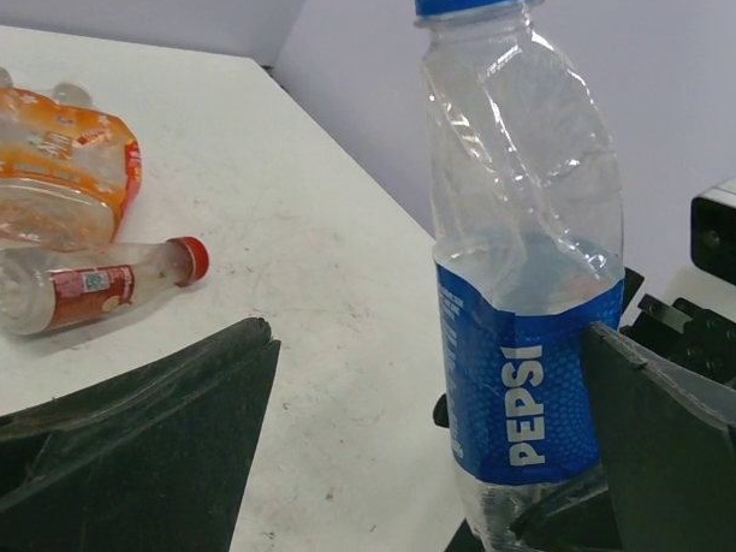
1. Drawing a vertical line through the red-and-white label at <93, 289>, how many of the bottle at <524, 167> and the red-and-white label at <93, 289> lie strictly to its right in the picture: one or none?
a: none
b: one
b
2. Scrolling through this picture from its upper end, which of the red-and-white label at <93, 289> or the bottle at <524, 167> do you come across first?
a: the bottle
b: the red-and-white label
a
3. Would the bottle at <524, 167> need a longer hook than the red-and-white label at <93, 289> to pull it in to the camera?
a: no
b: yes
a
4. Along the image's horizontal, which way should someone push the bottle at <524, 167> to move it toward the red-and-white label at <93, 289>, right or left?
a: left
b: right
a
